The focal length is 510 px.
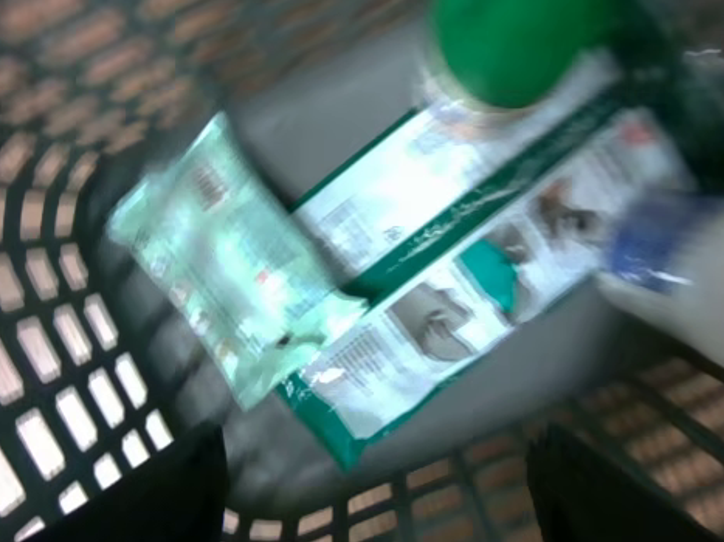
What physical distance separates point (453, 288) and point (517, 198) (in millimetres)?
61

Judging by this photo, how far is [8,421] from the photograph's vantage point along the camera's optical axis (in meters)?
0.202

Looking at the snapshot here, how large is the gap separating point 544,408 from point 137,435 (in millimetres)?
226

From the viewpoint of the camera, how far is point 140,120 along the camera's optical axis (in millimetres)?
245

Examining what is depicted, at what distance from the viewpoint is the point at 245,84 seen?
10.00 inches

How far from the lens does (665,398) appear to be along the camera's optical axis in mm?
259

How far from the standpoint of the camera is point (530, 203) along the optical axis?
278 millimetres

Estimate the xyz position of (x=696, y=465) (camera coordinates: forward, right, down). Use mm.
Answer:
(214, 146, 85)

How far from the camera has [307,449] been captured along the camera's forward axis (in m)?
0.306

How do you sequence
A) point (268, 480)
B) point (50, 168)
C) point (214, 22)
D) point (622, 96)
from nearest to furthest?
point (214, 22) → point (50, 168) → point (622, 96) → point (268, 480)

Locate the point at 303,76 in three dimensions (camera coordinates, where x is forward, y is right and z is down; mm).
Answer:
(268, -31, -104)

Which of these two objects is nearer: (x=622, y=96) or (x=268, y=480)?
(x=622, y=96)

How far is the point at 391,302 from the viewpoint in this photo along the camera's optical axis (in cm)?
28.3

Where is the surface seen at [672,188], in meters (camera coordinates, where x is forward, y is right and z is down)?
(0.279, 0.176, -0.047)

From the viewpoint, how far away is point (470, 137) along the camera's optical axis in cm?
27.4

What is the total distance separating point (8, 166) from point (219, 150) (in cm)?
9.4

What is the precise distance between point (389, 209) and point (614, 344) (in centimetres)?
15.6

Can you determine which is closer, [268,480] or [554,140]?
[554,140]

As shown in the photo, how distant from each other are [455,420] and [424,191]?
0.447ft

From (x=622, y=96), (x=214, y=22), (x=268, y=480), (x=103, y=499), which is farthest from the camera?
(x=268, y=480)

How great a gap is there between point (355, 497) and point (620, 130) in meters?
0.258

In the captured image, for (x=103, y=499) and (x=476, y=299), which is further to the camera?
(x=476, y=299)

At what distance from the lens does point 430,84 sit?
0.825ft
